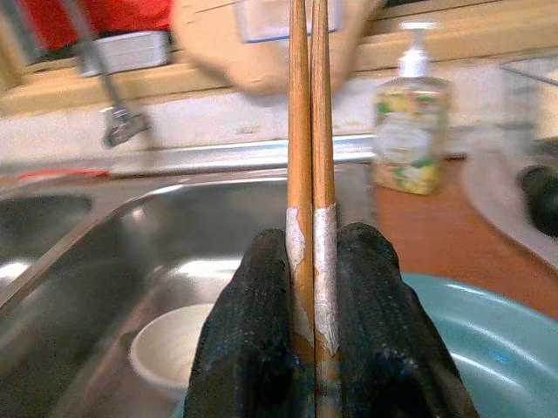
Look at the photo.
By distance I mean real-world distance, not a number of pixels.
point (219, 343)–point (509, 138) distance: 48.6 cm
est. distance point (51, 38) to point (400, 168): 59.5 cm
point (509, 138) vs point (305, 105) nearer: point (305, 105)
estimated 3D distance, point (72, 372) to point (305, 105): 46.4 cm
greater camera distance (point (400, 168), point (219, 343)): point (400, 168)
